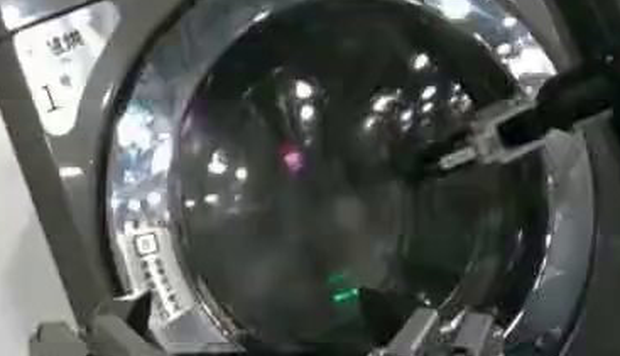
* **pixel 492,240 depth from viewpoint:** 72.1cm
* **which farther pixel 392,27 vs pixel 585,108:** pixel 392,27
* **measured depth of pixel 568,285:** 70.4cm
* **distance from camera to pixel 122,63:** 62.0cm
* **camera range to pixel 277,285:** 69.7cm
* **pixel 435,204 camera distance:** 74.0cm
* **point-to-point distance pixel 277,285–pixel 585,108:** 39.2cm
